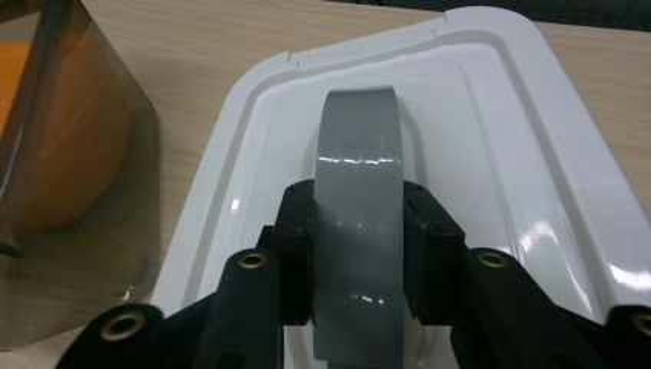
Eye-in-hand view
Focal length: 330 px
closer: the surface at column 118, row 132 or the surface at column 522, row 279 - The surface at column 522, row 279.
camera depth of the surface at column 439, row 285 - 7 cm.
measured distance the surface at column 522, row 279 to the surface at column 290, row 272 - 5 cm.
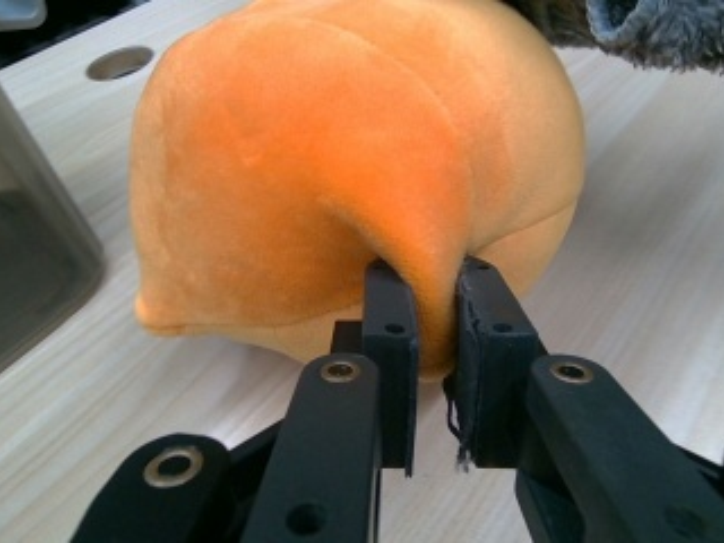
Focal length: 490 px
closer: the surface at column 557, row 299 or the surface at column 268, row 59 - The surface at column 268, row 59.
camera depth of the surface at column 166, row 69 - 10 cm.
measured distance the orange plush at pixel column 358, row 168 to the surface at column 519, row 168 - 3 cm.
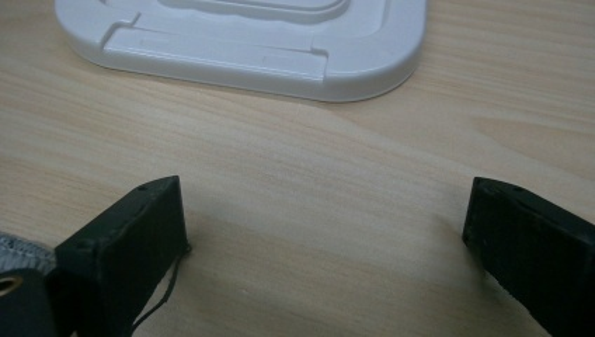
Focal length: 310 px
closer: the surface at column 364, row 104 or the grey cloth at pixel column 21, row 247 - The grey cloth at pixel column 21, row 247.
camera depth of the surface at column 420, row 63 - 14 cm.
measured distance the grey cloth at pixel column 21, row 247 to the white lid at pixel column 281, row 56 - 10 cm.
